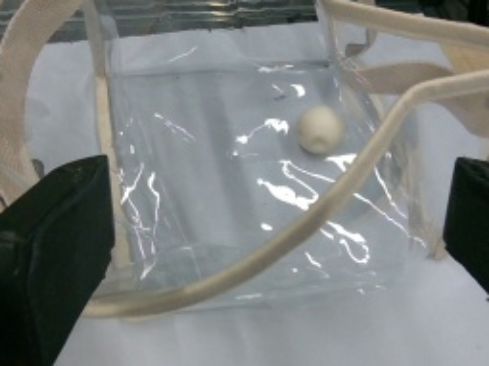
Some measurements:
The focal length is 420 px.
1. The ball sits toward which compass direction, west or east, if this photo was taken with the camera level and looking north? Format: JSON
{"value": "east"}
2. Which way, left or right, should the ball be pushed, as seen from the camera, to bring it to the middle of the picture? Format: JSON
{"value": "left"}
